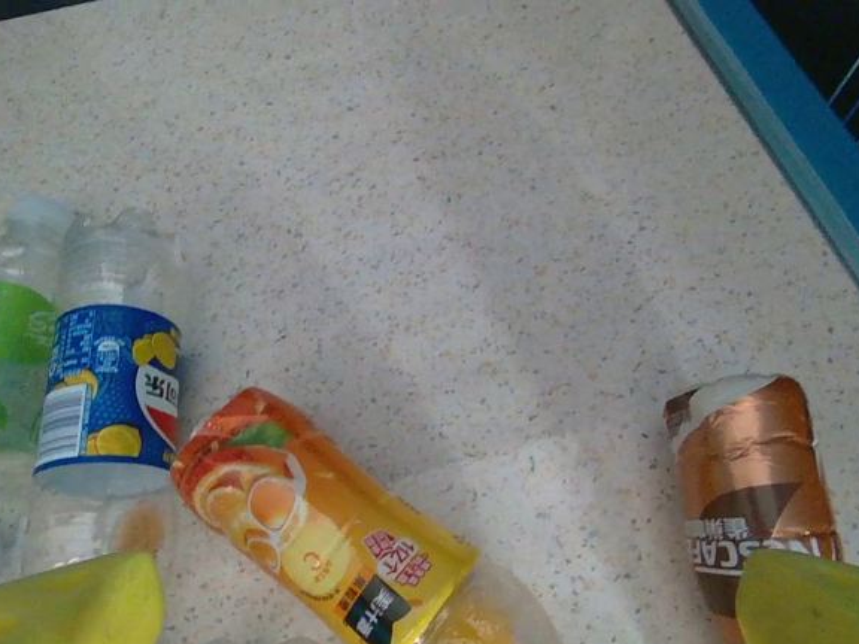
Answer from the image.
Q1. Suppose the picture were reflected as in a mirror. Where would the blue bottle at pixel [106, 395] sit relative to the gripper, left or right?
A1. right

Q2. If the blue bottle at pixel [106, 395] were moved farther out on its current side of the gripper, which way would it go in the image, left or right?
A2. left

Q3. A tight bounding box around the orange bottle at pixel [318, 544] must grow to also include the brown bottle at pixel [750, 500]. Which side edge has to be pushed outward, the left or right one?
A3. right

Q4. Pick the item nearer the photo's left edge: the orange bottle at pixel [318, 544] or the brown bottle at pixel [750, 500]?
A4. the orange bottle

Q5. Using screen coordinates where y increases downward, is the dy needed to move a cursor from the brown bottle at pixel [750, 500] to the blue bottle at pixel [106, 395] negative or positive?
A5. negative

